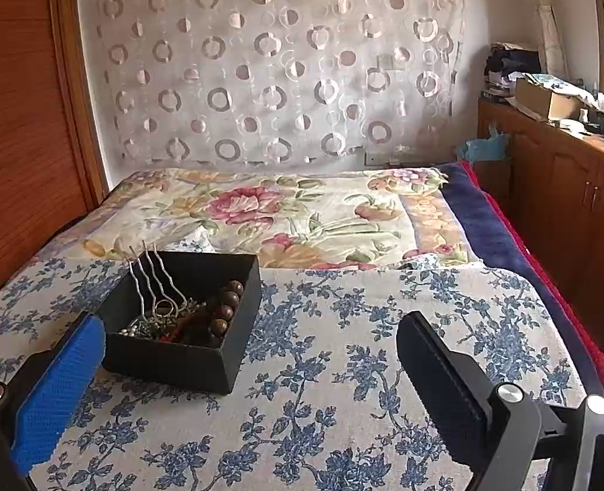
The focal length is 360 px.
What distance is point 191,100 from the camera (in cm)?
200.4

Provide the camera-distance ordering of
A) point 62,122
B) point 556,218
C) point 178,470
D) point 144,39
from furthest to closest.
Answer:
1. point 144,39
2. point 556,218
3. point 62,122
4. point 178,470

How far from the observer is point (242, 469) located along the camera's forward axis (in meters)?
0.215

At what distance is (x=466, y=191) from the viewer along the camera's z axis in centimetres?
124.4

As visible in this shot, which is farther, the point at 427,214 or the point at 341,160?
the point at 341,160

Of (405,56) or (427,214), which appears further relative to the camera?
(405,56)

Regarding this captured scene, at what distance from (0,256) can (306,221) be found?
3.238 ft

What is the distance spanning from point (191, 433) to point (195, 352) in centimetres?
6.7

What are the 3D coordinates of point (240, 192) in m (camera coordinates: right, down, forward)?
(-0.234, -0.202, 1.364)

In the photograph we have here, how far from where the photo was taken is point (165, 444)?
0.750 ft

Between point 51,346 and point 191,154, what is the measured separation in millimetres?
2041

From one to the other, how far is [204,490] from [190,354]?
10.2cm

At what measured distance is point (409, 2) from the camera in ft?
5.477

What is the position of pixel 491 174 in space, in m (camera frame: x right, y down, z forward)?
(0.997, -0.342, 1.676)

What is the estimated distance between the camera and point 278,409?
261 millimetres

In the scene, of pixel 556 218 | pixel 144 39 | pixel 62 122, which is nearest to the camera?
pixel 62 122

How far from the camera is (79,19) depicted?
1677 millimetres

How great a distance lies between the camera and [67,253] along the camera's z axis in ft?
2.802

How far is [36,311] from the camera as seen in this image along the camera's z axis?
1.154 feet

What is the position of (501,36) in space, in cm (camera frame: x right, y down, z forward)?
(130.1, -123.4, 173.0)

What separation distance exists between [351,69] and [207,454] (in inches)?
81.54

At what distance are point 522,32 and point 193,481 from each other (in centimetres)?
258.1

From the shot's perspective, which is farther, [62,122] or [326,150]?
[326,150]
